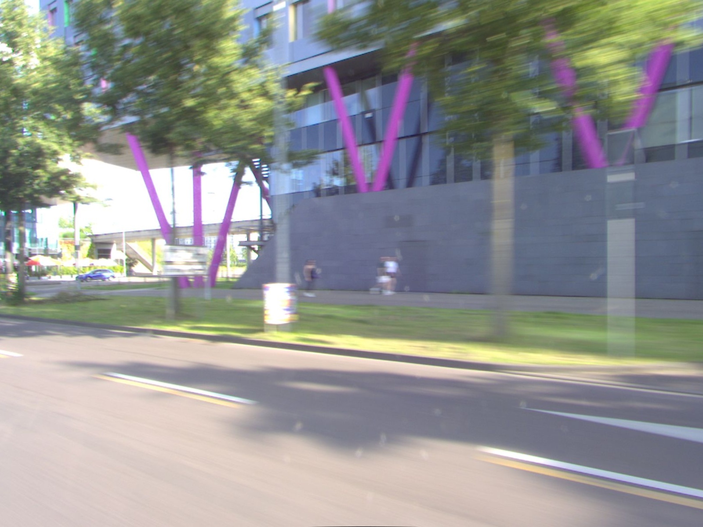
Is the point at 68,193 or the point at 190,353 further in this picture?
the point at 68,193

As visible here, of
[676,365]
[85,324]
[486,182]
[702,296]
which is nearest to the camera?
[676,365]

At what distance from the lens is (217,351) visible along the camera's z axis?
28.2ft

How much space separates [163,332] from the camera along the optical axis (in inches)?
430

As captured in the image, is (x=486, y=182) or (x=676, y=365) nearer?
(x=676, y=365)

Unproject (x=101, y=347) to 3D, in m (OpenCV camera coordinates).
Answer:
(-5.20, 1.69, 9.09)

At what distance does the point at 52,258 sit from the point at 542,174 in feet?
209

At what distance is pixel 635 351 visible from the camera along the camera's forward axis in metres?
7.39

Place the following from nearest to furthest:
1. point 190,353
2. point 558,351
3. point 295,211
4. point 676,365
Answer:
point 676,365 < point 558,351 < point 190,353 < point 295,211

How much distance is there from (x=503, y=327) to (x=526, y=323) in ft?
10.3

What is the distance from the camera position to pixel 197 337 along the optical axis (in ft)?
33.7

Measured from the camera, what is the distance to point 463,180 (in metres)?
21.4

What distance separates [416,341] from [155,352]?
5.17 m

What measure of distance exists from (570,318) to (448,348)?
213 inches

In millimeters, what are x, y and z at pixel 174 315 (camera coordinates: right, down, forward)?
(-5455, 1544, 13426)

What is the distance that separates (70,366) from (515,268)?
637 inches

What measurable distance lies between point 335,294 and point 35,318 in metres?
11.6

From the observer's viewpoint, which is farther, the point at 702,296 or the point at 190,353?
the point at 702,296

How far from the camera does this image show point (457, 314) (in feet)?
41.8

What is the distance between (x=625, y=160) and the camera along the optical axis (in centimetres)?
687

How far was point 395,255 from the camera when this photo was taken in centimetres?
2132

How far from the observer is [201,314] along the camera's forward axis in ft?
43.1

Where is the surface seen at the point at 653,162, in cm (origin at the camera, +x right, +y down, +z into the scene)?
(1209, -389, 1704)
